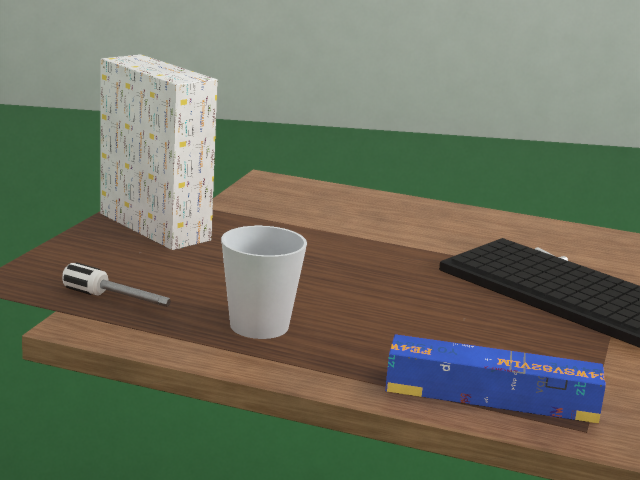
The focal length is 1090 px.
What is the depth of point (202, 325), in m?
1.121
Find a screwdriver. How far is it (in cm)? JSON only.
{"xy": [100, 283], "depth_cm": 116.2}
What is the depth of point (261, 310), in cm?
108.6
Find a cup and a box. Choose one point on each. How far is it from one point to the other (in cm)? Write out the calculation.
Cup: pixel (262, 278), depth ≈ 106.8 cm
Box: pixel (496, 378), depth ≈ 99.1 cm
Difference across the image ≈ 23.3 cm
Depth difference = 106.8 - 99.1 = 7.7 cm
Distance = √(difference across the image² + depth difference²) = √(23.3² + 7.7²) = 24.5 cm
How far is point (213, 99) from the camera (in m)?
1.281
